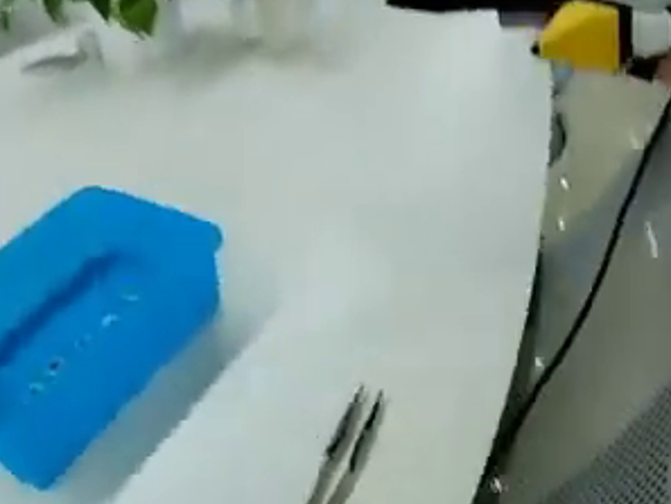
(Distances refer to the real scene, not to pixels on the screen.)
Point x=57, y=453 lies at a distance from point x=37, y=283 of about 5.0 inches.
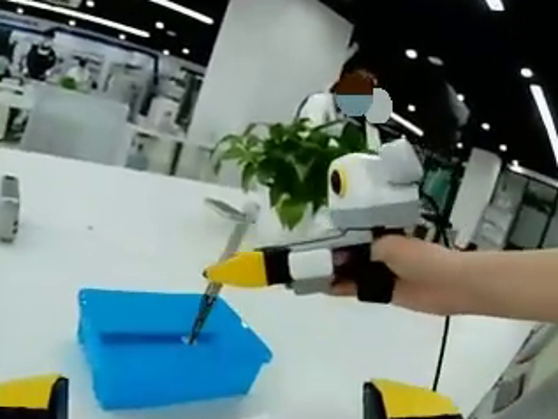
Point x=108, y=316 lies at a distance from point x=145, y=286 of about 5.8 inches.
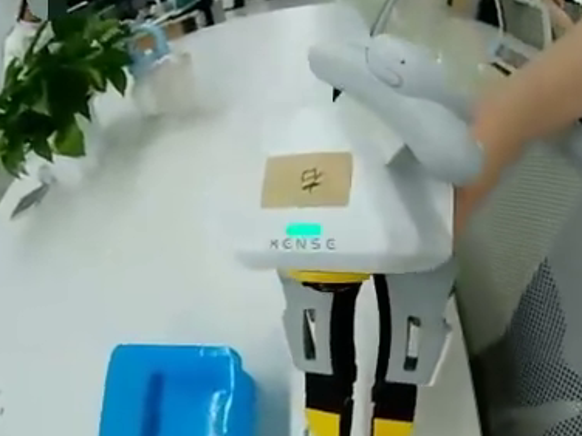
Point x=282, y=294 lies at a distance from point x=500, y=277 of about 7.8 inches.
